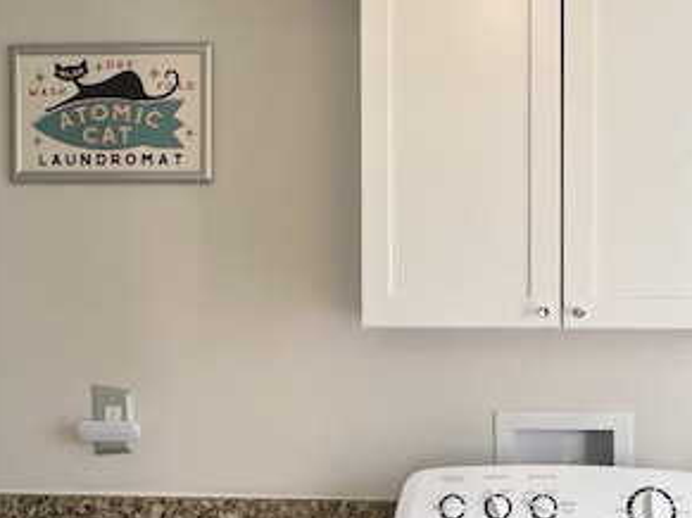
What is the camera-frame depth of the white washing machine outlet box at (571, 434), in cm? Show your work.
Opposite edges: (492, 437), (633, 439)
Physical size parallel to the image plane ≈ 31.6 cm
Apparent size = sqrt((633 - 492)^2 + (439 - 437)^2) = 141 px
Focal length ≈ 900 px
Depth = focal length * physical size / apparent size = 900 * 31.6 / 141 = 201.7 cm
